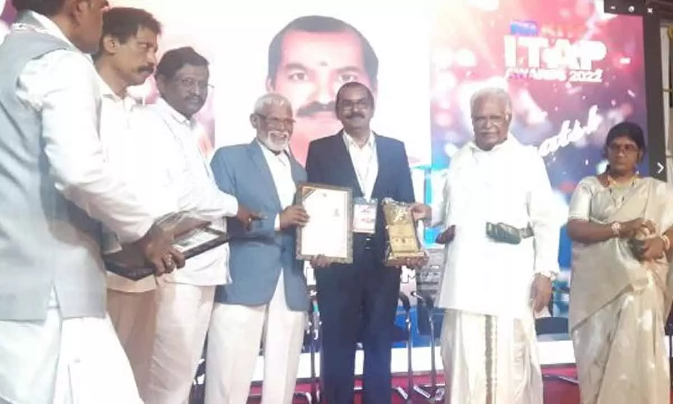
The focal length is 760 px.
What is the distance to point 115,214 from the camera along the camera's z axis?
5.75 ft

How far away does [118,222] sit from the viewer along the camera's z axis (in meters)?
1.77

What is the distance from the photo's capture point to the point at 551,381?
187 inches

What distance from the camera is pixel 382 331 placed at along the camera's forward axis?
3.66 m

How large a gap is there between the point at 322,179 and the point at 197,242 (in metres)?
1.58

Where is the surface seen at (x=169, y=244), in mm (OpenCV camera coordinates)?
(-439, 111, 2004)

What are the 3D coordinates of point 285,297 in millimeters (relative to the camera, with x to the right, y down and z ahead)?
(-233, 438, 3496)

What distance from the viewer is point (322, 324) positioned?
145 inches

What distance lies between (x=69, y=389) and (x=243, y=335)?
1684mm

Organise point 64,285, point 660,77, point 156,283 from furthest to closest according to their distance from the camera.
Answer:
point 660,77
point 156,283
point 64,285

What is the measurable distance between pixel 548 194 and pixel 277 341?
1445mm

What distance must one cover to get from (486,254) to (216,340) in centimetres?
131

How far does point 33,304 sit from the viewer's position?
5.72 ft

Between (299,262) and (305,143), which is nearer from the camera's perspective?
(299,262)

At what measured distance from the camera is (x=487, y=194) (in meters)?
3.57

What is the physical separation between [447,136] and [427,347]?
1280 mm

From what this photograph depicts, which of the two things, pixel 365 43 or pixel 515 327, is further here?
pixel 365 43

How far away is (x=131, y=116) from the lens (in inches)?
116

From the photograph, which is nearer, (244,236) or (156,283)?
(156,283)

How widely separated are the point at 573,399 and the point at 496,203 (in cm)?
169

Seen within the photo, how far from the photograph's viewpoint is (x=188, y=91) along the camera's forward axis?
340cm

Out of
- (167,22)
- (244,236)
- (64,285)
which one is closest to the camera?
(64,285)

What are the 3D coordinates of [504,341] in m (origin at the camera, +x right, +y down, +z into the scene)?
(0.78, 0.64, 3.52)
